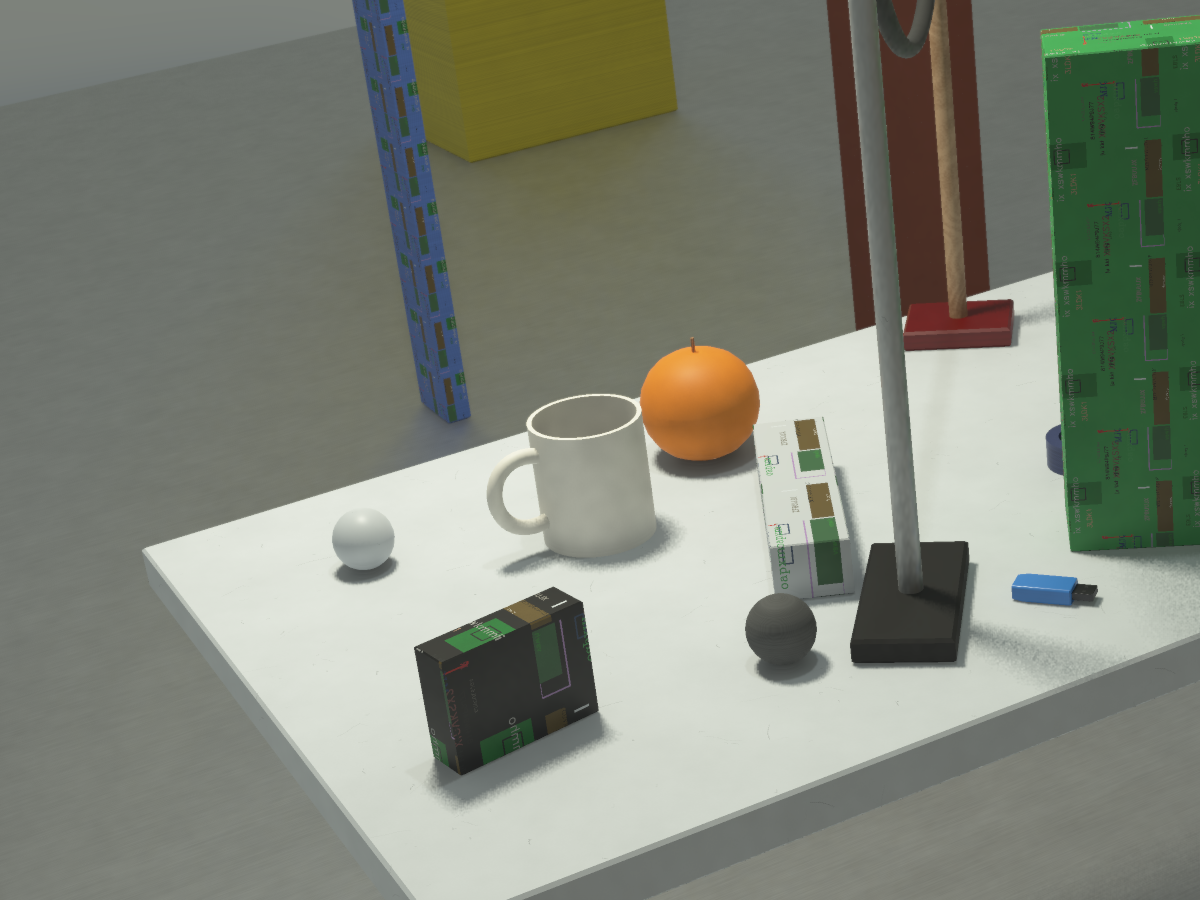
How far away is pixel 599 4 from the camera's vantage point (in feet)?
14.93

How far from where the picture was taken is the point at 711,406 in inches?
58.52

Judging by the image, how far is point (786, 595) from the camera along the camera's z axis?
49.17 inches

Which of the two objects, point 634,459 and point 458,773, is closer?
point 458,773

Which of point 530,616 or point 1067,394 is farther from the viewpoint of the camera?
point 1067,394

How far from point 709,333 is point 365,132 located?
163.6cm

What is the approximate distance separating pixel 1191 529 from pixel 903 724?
0.828 feet

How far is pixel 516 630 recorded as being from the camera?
1.19m

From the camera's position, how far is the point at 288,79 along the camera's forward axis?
17.828ft

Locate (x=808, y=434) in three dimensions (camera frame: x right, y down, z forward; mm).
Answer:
(135, -10, 1457)

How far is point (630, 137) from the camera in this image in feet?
14.96

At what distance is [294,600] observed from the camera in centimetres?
141.3

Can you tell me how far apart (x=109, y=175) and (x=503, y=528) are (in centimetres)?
360.2

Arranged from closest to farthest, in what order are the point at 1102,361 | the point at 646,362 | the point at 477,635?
the point at 477,635 < the point at 1102,361 < the point at 646,362

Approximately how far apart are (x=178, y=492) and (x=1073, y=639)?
2101mm

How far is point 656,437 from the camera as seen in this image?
1512 mm

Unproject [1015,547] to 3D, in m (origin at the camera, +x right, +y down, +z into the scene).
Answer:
(0.249, 0.058, 1.353)
